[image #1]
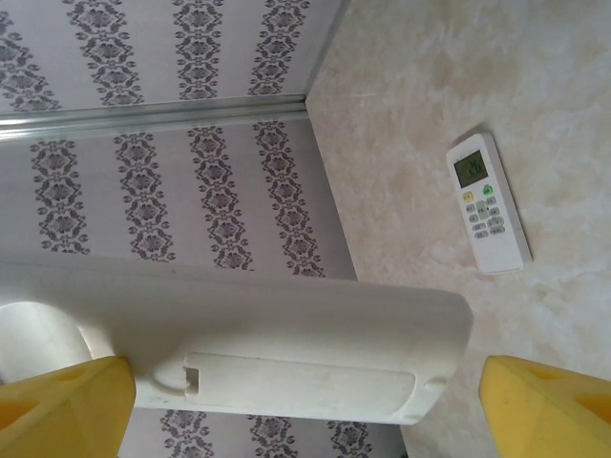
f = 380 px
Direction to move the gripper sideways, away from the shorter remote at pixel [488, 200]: left.
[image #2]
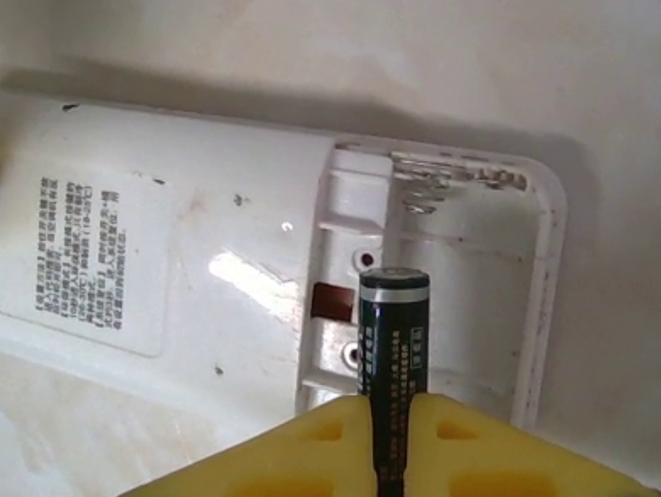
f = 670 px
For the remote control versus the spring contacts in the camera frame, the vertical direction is down.
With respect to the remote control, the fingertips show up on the right side of the frame.
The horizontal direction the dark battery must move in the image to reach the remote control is left.
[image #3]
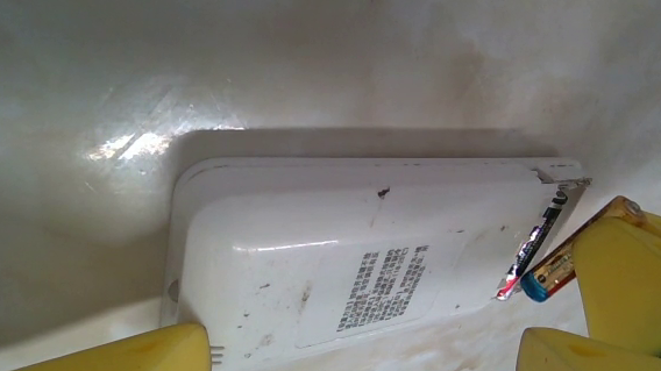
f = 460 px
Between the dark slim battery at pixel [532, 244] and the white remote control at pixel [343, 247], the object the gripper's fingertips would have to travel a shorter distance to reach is the white remote control.
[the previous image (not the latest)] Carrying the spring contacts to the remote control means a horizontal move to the left in the frame.
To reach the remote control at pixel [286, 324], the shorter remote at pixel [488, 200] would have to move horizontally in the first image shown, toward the left.
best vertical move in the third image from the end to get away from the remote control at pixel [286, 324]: down
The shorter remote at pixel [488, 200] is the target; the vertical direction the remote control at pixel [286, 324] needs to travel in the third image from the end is up.
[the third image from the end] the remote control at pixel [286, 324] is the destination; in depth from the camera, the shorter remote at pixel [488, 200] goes closer
